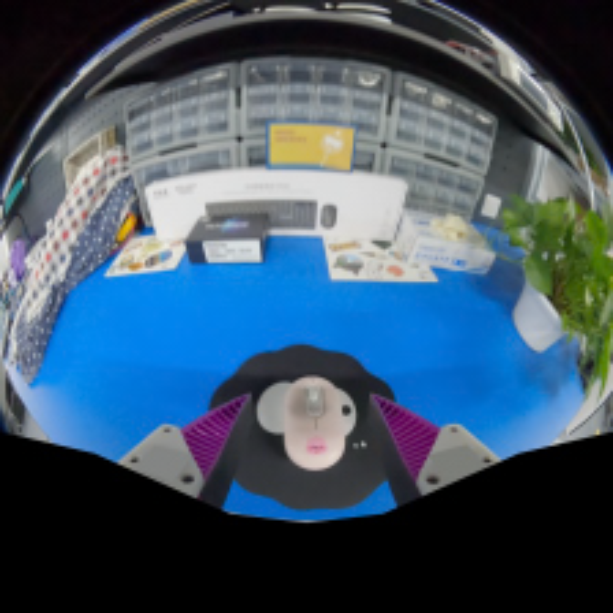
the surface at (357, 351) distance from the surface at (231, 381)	6.4 in.
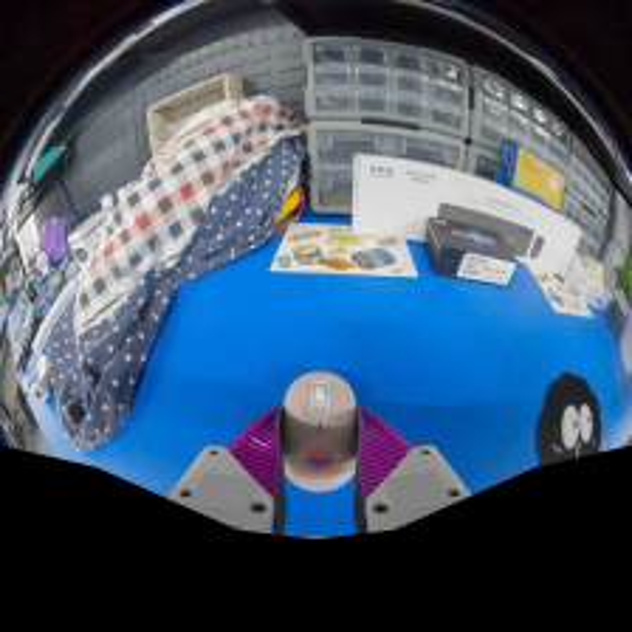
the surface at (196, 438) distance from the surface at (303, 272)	9.9 in.
